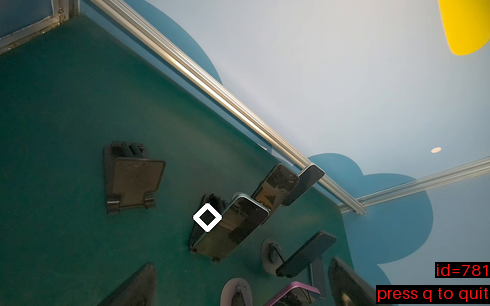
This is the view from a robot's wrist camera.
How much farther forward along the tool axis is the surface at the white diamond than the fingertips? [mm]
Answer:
about 234 millimetres
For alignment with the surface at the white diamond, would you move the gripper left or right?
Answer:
left
